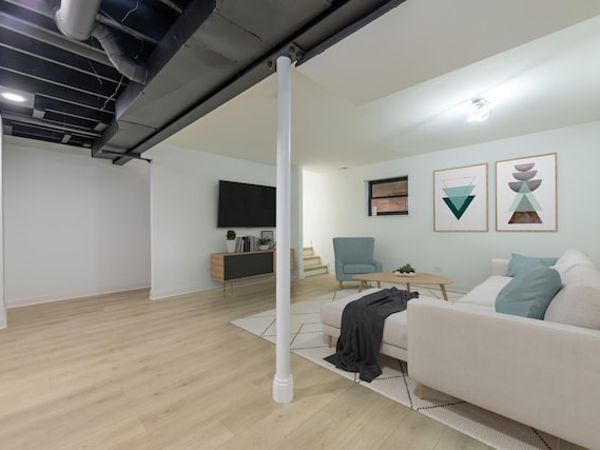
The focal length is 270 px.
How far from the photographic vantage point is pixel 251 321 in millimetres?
3266

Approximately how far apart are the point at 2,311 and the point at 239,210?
11.4 feet

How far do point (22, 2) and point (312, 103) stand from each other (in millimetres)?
2248

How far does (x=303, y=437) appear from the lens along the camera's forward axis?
1497mm

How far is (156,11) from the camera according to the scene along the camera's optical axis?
1820 millimetres

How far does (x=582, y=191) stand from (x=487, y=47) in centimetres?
349

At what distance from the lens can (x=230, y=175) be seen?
17.4 ft

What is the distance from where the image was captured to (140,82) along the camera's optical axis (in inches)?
82.8

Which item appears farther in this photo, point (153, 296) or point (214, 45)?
point (153, 296)

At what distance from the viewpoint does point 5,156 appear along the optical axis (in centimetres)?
373

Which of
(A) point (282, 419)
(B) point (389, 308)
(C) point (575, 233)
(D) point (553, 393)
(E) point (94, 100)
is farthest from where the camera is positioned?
(C) point (575, 233)

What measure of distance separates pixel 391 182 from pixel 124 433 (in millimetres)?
5502

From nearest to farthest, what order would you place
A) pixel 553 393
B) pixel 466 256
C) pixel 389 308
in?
pixel 553 393
pixel 389 308
pixel 466 256

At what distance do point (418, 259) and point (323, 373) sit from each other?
379cm

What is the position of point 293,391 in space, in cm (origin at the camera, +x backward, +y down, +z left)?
(-190, 117, 5)

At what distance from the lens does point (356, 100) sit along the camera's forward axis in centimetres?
242

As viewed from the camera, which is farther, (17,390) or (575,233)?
(575,233)

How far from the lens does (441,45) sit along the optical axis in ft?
5.61

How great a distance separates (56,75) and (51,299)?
346 centimetres

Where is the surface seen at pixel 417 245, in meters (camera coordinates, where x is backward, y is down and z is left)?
(-5.31, 0.39, -2.23)

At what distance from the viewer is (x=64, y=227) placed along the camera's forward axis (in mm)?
4190

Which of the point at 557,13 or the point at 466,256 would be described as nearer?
the point at 557,13

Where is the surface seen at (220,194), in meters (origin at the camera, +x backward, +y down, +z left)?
(-5.04, -0.57, 1.50)
